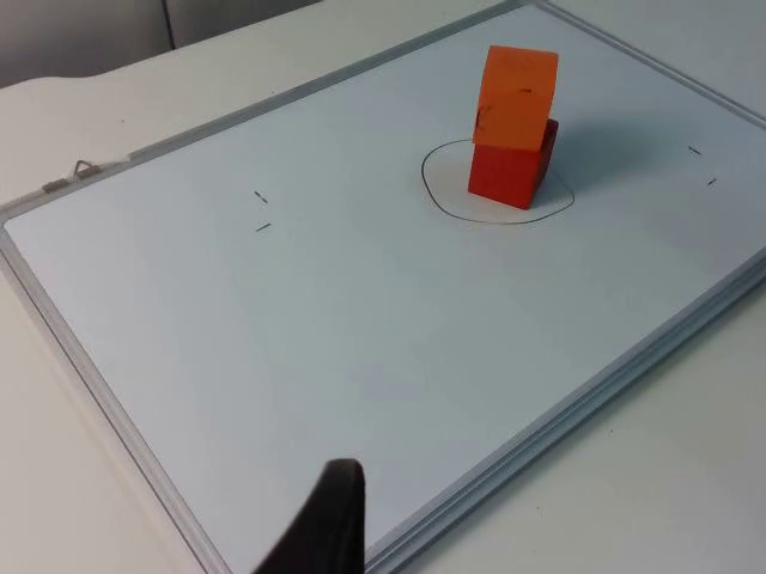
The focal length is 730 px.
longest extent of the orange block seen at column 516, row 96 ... 69 millimeters
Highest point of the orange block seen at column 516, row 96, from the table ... 111 millimeters
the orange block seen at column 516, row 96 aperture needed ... 48 millimeters
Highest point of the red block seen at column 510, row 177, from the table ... 55 millimeters
